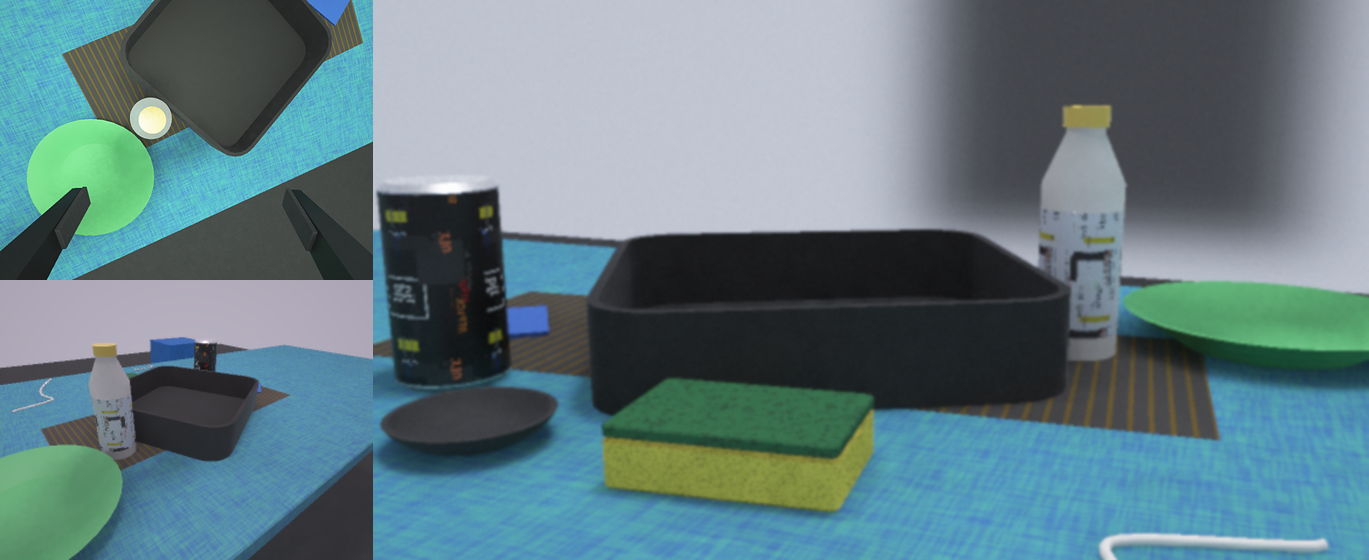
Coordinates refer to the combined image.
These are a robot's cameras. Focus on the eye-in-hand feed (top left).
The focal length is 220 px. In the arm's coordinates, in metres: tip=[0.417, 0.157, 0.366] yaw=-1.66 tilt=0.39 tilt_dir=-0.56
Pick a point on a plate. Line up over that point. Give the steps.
Plate: pixel (94, 167)
Spot straight below the gripper: (156, 134)
Error right in the picture ≈ -0.110 m
Error up in the picture ≈ -0.058 m
Picture right, in the arm's axes = (cos(yaw), sin(yaw)) = (cos(-1.66), sin(-1.66)) = (-0.089, -0.996)
Picture up, in the arm's axes = (-sin(yaw), cos(yaw)) = (0.996, -0.089)
Move = error right * picture right + error up * picture up = -0.110 * (-0.089, -0.996) + (-0.058) * (0.996, -0.089) = (-0.048, 0.115) m
New position = tip + move = (0.417, 0.157) + (-0.048, 0.115) = (0.369, 0.272) m
Length of the move = sqrt((-0.048)^2 + 0.115^2) = 0.125 m
Lined up before moving (within 0.02 m)? 0.125 >= 0.02, so no
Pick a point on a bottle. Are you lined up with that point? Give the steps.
Bottle: pixel (150, 118)
Spot straight below the gripper: (156, 134)
Error right in the picture ≈ -0.015 m
Error up in the picture ≈ 0.035 m
Picture right, in the arm's axes = (cos(yaw), sin(yaw)) = (cos(-1.66), sin(-1.66)) = (-0.089, -0.996)
Picture up, in the arm's axes = (-sin(yaw), cos(yaw)) = (0.996, -0.089)
Move = error right * picture right + error up * picture up = -0.015 * (-0.089, -0.996) + 0.035 * (0.996, -0.089) = (0.036, 0.012) m
New position = tip + move = (0.417, 0.157) + (0.036, 0.012) = (0.453, 0.169) m
Length of the move = sqrt(0.036^2 + 0.012^2) = 0.038 m
Lined up (within 0.02 m)? 0.038 >= 0.02, so no
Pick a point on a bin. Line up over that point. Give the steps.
Bin: pixel (226, 63)
Spot straight below the gripper: (156, 134)
Error right in the picture ≈ 0.131 m
Error up in the picture ≈ 0.133 m
Picture right, in the arm's axes = (cos(yaw), sin(yaw)) = (cos(-1.66), sin(-1.66)) = (-0.089, -0.996)
Picture up, in the arm's axes = (-sin(yaw), cos(yaw)) = (0.996, -0.089)
Move = error right * picture right + error up * picture up = 0.131 * (-0.089, -0.996) + 0.133 * (0.996, -0.089) = (0.121, -0.142) m
New position = tip + move = (0.417, 0.157) + (0.121, -0.142) = (0.538, 0.015) m
Length of the move = sqrt(0.121^2 + (-0.142)^2) = 0.187 m
Lined up before moving (within 0.02 m)? 0.187 >= 0.02, so no
